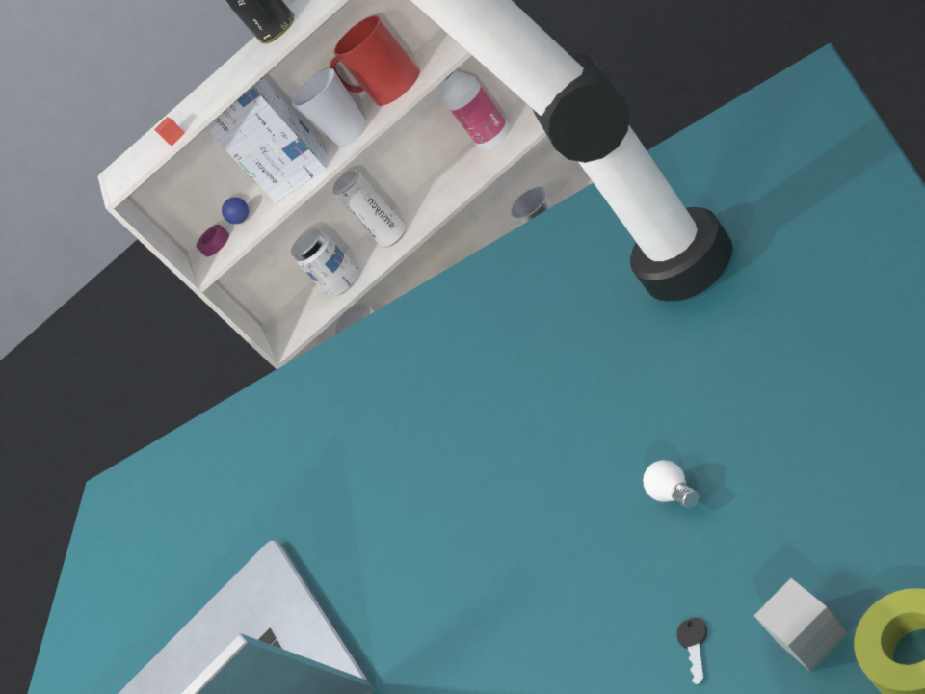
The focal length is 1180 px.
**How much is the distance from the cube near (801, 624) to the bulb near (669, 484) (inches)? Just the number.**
6.4

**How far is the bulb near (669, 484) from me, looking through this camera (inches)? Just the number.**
32.3

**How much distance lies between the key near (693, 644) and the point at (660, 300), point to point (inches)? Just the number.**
13.0

